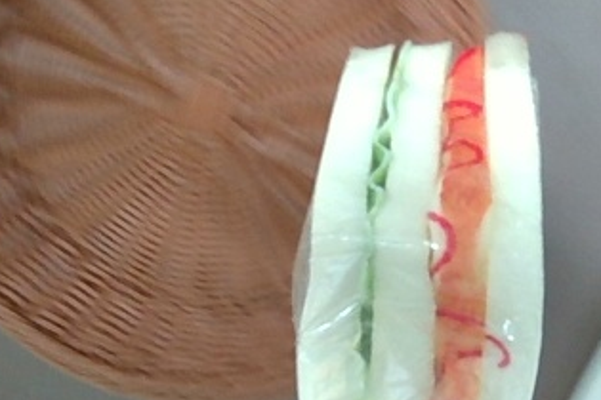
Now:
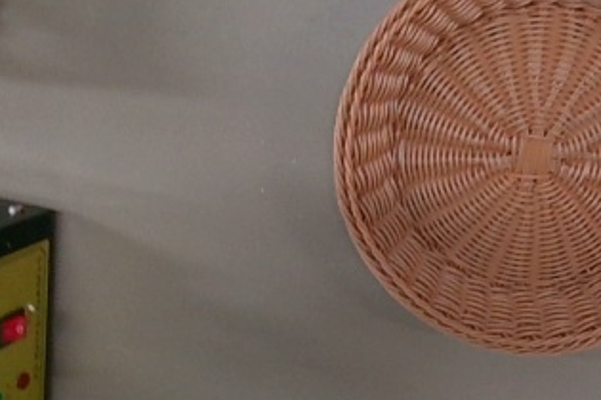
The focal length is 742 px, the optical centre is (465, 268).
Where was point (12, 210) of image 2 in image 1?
out of view
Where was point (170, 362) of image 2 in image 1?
out of view
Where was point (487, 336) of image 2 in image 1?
[65, 350]
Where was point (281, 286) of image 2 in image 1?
out of view
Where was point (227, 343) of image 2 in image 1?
out of view
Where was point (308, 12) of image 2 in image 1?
out of view
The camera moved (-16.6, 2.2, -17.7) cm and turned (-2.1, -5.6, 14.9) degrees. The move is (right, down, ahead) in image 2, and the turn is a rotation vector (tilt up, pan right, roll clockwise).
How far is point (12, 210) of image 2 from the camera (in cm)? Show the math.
Same point in image 1: out of view, so can't triangulate
Estimated depth ≈ 58.0 cm
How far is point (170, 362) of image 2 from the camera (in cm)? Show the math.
Same point in image 1: out of view, so can't triangulate
Estimated depth ≈ 64.7 cm
